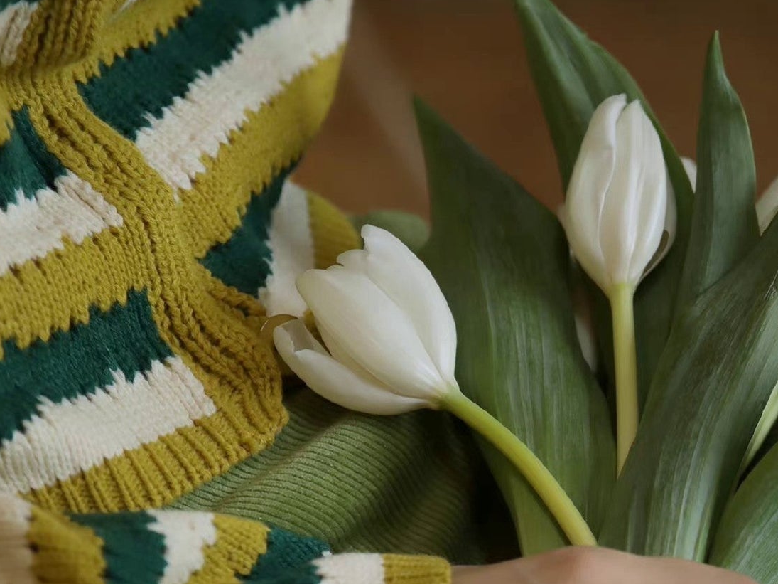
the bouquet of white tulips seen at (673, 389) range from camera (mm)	712
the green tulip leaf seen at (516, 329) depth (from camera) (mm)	743
